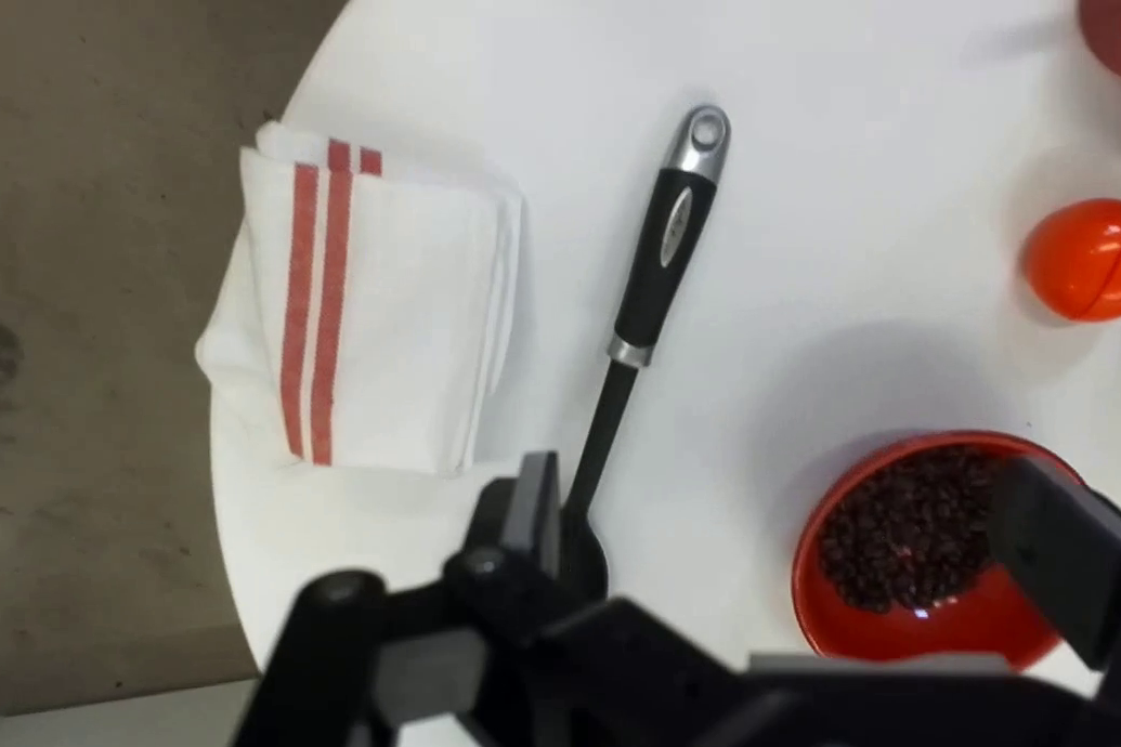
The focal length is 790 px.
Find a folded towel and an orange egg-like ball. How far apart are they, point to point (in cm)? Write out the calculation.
Folded towel: pixel (405, 315), depth ≈ 36.6 cm
Orange egg-like ball: pixel (1096, 260), depth ≈ 36.4 cm
Offset in the image plane ≈ 31.8 cm
Depth offset = 36.6 − 36.4 = 0.2 cm
Total distance = √(offset in the image plane² + depth offset²) = √(31.8² + 0.2²) = 31.8 cm
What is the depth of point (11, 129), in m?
1.185
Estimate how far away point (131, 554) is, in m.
1.454
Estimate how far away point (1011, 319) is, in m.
0.427
